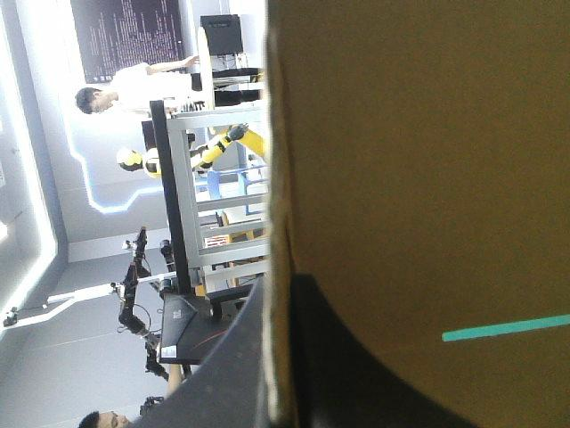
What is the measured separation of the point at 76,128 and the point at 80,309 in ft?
6.191

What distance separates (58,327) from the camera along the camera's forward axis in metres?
4.059

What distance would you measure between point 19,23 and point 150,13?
1.266 m

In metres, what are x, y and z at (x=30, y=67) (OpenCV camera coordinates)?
(-2.554, -1.273, 4.539)

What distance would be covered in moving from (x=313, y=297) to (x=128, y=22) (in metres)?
5.089

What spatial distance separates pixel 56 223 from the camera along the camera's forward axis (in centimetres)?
491.9

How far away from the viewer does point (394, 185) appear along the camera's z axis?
0.164 metres

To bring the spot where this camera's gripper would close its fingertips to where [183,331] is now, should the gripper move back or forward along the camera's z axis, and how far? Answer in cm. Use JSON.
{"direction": "forward", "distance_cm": 123.6}

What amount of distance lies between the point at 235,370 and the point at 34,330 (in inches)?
185.05

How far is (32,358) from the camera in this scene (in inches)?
145.37

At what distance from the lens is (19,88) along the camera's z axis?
171.75 inches

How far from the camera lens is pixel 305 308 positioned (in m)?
0.096

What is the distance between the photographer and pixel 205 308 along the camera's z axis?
1493mm

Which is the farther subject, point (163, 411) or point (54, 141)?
point (54, 141)

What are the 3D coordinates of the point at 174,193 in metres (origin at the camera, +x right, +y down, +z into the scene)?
(-0.391, 0.004, 1.604)

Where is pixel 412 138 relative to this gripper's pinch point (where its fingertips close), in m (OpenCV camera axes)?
(0.047, -0.051, 0.043)

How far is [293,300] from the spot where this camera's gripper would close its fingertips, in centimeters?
2.0

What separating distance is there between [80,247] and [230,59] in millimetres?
2735

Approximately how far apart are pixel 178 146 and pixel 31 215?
12.306 ft

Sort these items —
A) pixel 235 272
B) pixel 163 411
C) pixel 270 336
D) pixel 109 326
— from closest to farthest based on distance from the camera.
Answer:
pixel 163 411 < pixel 270 336 < pixel 235 272 < pixel 109 326

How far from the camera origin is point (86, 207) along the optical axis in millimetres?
5006

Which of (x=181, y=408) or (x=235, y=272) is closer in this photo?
(x=181, y=408)

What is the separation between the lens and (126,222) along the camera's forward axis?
16.787 ft

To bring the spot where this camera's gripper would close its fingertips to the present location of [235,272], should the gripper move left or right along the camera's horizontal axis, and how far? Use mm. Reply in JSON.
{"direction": "left", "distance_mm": 200}

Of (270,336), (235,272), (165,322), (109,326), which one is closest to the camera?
(270,336)

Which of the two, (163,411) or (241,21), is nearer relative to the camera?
(163,411)

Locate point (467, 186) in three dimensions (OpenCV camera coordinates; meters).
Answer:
(0.069, -0.002, 0.166)
